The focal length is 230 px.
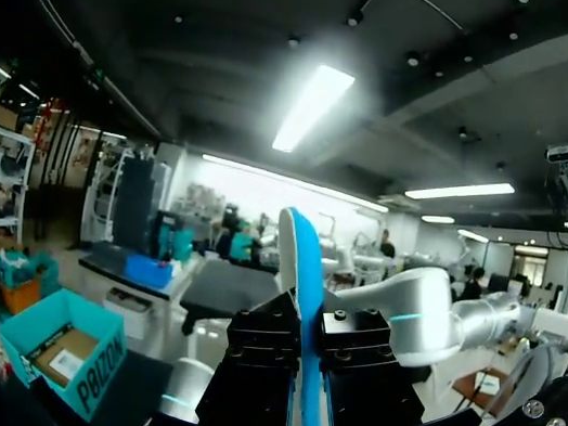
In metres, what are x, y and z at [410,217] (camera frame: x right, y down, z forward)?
(3.281, 0.126, 5.347)

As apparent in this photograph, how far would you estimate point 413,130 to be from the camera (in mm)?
2723

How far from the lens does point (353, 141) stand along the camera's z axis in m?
3.31

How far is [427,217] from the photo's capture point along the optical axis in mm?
5395

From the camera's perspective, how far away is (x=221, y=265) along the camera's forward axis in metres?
2.35

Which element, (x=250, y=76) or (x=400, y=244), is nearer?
(x=250, y=76)

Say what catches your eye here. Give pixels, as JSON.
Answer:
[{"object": "insole", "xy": [304, 300]}]

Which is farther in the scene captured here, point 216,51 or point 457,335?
point 216,51

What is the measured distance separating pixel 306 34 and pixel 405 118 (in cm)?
148.5

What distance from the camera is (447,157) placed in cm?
293.6

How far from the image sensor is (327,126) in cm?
351.5

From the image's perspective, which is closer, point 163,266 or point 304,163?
point 163,266

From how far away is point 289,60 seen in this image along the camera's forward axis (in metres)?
2.27

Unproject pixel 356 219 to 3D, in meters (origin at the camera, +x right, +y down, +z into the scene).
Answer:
(1.782, 0.166, 5.495)

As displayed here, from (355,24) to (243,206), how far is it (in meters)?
4.49

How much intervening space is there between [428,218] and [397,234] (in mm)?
1131

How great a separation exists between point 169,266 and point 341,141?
3.01 m

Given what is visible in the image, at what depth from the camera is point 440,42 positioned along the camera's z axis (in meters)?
1.25
